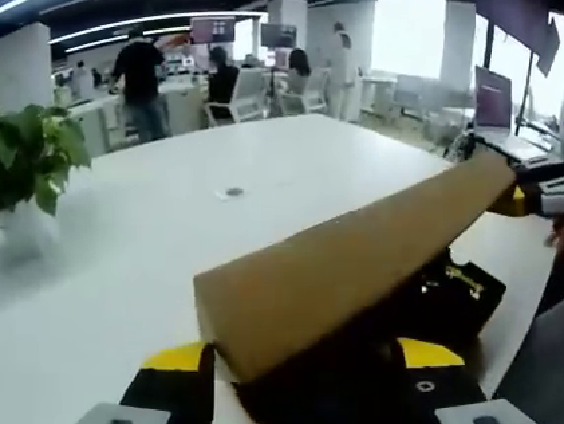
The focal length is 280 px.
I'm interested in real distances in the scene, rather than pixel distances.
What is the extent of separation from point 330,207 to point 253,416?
0.429 meters

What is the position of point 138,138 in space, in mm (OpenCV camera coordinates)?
(-1506, -762, 2619)

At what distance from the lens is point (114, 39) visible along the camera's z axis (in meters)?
4.511

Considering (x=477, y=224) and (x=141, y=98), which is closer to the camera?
(x=477, y=224)

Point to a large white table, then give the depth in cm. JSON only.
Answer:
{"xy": [133, 235], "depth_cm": 49.3}

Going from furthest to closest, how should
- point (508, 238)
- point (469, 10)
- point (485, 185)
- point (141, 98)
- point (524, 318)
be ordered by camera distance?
point (469, 10), point (141, 98), point (508, 238), point (524, 318), point (485, 185)

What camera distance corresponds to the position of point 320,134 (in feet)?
3.378

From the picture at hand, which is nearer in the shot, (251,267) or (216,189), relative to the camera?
(251,267)

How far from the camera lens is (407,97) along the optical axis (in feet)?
14.078

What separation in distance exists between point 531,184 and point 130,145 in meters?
3.351

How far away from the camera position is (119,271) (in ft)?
1.342

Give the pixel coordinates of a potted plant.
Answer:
(6, 161)

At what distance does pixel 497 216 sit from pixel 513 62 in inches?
168.07

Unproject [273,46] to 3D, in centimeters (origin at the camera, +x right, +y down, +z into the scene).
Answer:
(-14.5, -222.4, 334.5)

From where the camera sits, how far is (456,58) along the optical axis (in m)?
3.644

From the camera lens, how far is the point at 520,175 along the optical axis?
9.12 inches

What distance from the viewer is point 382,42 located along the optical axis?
4.654 metres

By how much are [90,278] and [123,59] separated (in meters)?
2.606

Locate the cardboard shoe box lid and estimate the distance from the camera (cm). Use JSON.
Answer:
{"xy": [361, 262], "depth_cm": 12.6}

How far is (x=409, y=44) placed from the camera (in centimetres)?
425.0
